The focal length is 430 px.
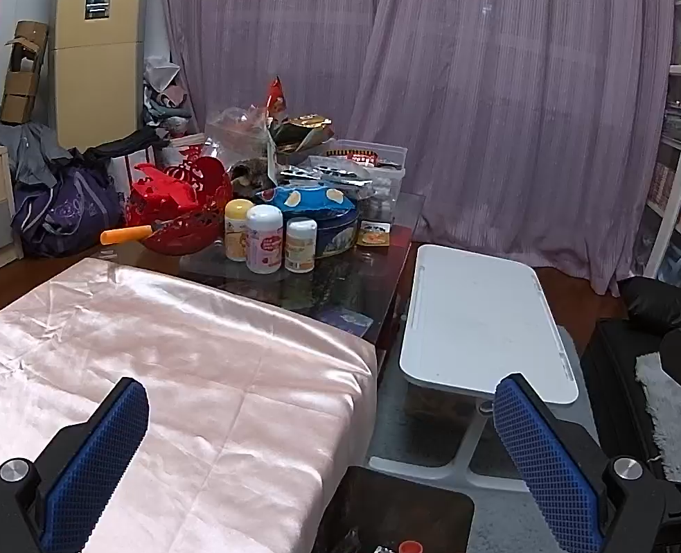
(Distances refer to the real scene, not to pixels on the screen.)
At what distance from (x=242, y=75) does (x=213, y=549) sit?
2.041 meters

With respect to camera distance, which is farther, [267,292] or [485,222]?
[485,222]

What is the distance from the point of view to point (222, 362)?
0.490 metres

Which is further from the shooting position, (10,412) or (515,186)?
(515,186)

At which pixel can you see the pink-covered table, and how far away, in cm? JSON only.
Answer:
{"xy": [157, 403], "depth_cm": 41.6}

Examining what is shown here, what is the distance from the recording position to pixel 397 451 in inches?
33.65

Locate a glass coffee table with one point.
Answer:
[323, 285]

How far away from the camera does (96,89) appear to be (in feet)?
5.350

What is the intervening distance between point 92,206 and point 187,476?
154.1 centimetres

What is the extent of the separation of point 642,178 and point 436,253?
44.84 inches

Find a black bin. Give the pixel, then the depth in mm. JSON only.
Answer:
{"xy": [393, 549], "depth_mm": 603}

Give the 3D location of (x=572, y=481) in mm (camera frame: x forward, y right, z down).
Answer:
(73, 49, 44)

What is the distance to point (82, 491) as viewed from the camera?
0.073 metres

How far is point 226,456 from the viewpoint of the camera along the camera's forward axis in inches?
14.63

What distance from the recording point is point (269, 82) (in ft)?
6.126

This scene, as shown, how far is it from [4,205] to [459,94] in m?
1.902

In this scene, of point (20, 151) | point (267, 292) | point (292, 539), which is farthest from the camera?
point (20, 151)

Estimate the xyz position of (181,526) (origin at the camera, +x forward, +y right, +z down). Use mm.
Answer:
(295, -130, 211)

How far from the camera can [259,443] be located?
0.391 metres

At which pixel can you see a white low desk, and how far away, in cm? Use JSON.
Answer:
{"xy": [483, 320], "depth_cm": 87.1}

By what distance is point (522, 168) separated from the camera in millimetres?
1674
